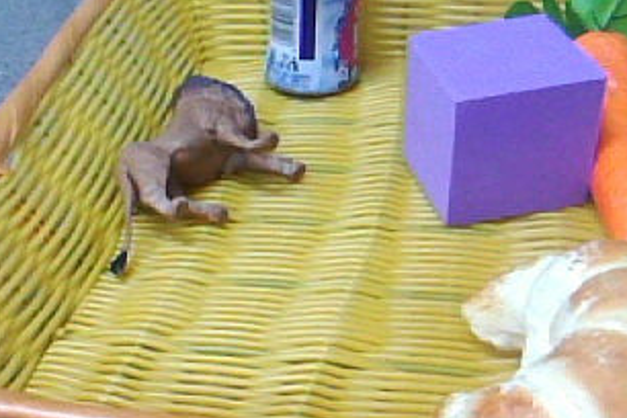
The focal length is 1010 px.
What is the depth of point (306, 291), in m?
0.386
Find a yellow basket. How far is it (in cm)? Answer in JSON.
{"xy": [291, 341], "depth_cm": 36.1}
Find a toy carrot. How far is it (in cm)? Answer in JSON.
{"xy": [611, 13], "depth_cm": 47.6}
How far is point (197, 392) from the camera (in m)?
0.345
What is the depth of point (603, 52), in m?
0.444
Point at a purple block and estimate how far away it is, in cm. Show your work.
Location: (507, 95)
Edges: (404, 134), (601, 104)
Span in pixels = √((601 - 404)² + (134 - 104)²) = 199 px
True span ≈ 8.2 cm
Depth = focal length × true span / span in pixels = 1010 × 8.2 / 199 = 41.6 cm
